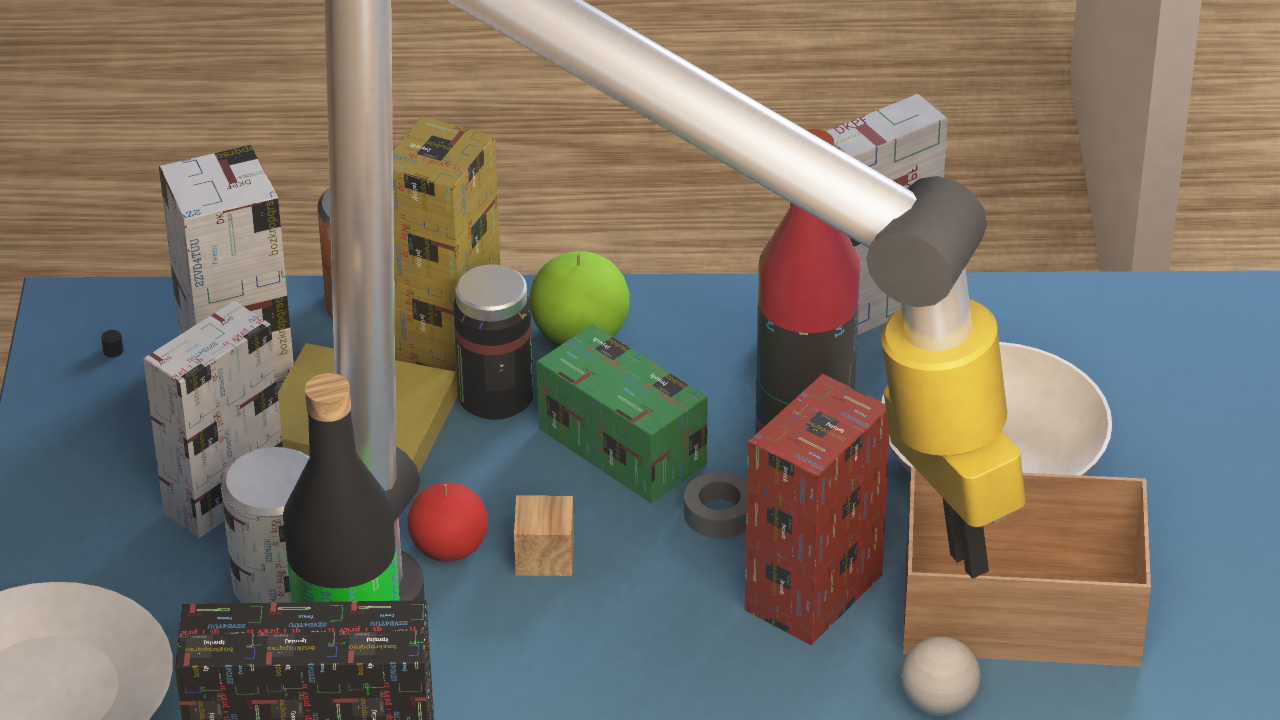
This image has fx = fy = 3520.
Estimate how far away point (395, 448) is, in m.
2.513
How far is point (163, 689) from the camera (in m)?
2.536
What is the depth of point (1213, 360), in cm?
283.3
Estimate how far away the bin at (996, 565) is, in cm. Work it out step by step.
Actual size ≈ 18.9 cm
Endpoints: (906, 561), (1149, 572)
Size in pixels = √((1149 - 906)² + (572 - 561)²) = 243 px
Depth = focal length · actual size / size in pixels = 3520 · 18.9 / 243 = 273.8 cm
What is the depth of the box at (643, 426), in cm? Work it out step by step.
Actual size ≈ 15.1 cm
Endpoints: (540, 359), (703, 465)
Size in pixels = √((703 - 540)² + (465 - 359)²) = 194 px
Depth = focal length · actual size / size in pixels = 3520 · 15.1 / 194 = 274.0 cm
